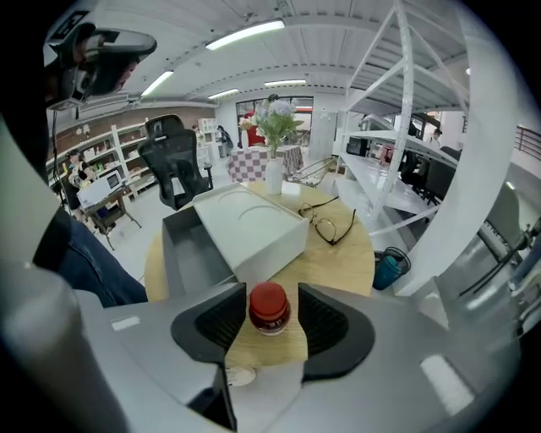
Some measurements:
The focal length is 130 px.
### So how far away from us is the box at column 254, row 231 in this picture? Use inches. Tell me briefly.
Its depth is about 7.9 inches.

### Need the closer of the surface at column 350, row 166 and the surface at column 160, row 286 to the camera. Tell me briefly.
The surface at column 160, row 286.

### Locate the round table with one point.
column 342, row 254

